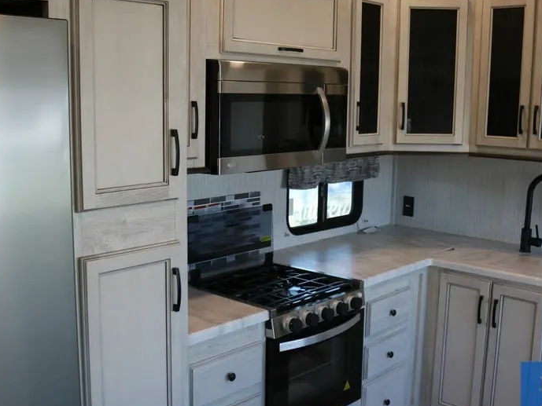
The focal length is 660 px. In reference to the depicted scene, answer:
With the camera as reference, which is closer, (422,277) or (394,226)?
(422,277)

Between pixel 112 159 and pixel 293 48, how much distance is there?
3.81 ft

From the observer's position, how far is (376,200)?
157 inches

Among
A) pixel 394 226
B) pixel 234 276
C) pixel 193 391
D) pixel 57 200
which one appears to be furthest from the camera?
pixel 394 226

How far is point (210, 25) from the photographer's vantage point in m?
2.44

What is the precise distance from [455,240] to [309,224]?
0.84 m

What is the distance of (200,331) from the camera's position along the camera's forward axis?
2.24 meters

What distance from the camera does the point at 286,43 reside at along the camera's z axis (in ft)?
8.99

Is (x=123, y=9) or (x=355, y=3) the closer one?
(x=123, y=9)

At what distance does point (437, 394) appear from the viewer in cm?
341

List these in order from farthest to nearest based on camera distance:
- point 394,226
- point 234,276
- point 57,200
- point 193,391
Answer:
1. point 394,226
2. point 234,276
3. point 193,391
4. point 57,200

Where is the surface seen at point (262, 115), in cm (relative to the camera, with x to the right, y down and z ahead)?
(-4, -35, 262)

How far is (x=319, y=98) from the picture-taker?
9.26ft

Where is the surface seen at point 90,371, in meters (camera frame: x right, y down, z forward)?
(-0.52, 0.49, 1.88)

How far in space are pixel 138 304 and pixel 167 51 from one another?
78 cm

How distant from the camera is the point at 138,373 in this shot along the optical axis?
2.03m

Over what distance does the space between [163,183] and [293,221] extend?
151 cm

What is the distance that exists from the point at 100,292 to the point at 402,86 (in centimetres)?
206

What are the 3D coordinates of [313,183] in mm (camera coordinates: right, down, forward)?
(219, -102, 3416)

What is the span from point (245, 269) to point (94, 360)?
4.19 ft

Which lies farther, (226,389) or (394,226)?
(394,226)

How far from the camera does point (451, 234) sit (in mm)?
3873

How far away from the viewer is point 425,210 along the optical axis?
13.1ft
